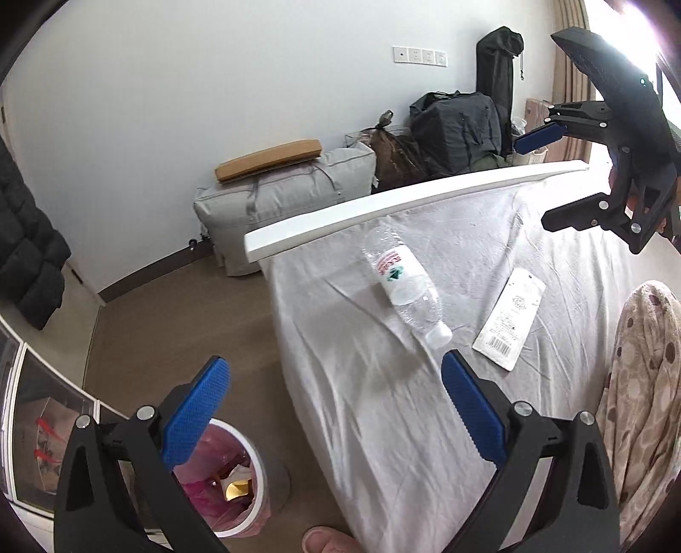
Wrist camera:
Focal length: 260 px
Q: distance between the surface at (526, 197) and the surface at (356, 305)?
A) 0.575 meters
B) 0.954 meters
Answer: A
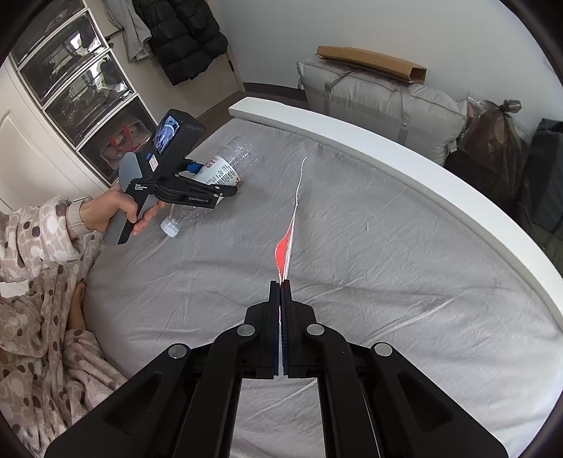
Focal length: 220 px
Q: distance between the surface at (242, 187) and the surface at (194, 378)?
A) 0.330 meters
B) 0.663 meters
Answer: A
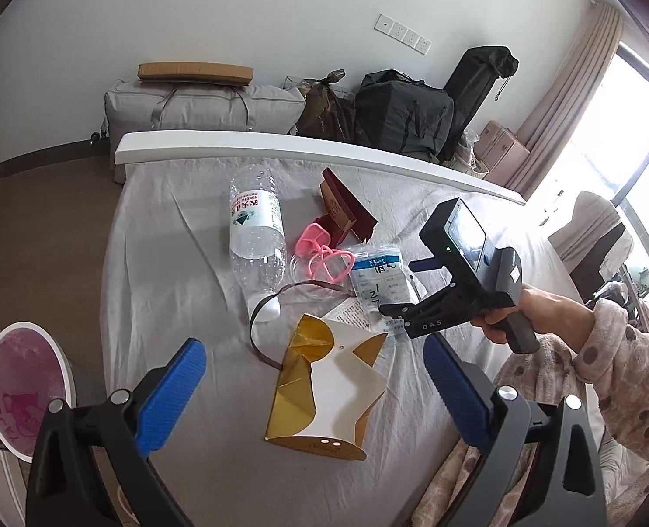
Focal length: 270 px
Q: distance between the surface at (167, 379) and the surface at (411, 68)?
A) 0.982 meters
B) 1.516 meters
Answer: B
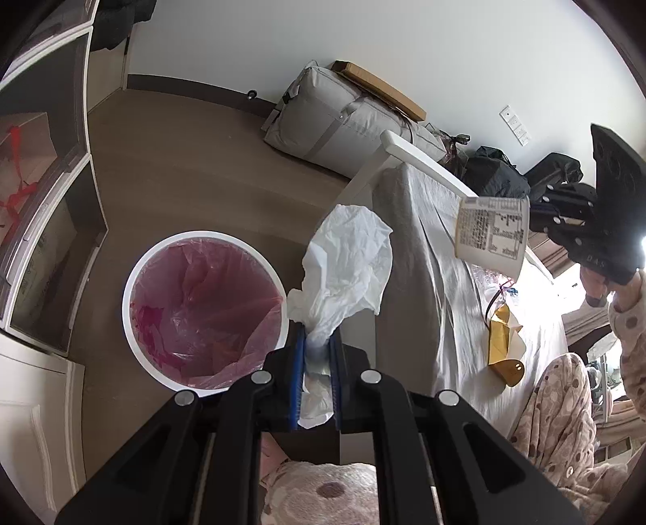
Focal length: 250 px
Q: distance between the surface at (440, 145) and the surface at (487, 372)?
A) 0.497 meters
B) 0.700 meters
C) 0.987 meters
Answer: C
